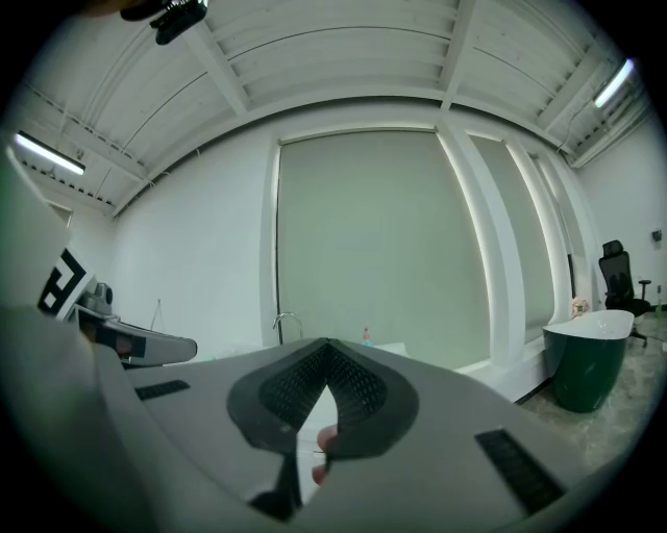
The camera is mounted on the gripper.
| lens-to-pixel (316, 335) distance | 0.960 m |
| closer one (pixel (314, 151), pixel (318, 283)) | Pixel (318, 283) |
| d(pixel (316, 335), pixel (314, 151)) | 1.439 m |
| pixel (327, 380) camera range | 0.095 m |
